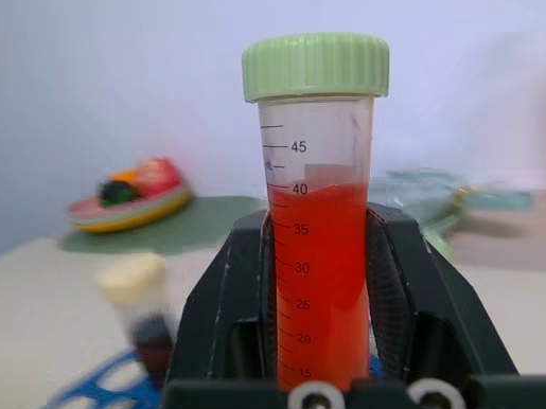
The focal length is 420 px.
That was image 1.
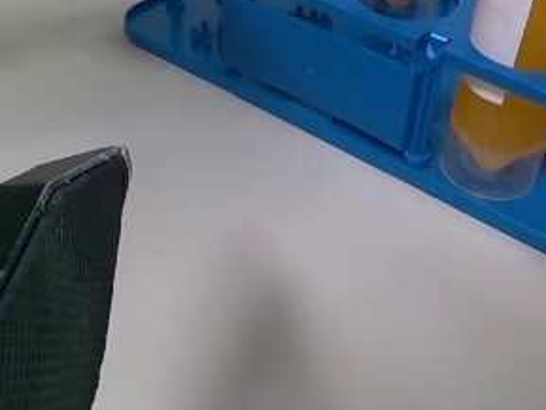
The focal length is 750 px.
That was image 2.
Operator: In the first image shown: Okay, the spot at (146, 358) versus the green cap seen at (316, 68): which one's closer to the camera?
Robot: the green cap seen at (316, 68)
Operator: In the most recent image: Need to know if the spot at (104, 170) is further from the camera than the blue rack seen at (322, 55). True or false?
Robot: false
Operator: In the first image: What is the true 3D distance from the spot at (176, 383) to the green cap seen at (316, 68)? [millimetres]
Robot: 59 millimeters
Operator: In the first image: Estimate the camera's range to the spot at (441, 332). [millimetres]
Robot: 64 millimeters
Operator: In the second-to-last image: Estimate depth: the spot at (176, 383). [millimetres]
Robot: 60 millimeters
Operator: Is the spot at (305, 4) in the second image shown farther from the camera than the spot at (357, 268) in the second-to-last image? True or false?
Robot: true
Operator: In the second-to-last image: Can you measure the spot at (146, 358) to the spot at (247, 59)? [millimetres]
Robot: 189 millimeters
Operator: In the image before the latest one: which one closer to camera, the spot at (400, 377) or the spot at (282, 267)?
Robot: the spot at (400, 377)
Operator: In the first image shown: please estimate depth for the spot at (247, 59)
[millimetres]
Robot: 85 millimeters
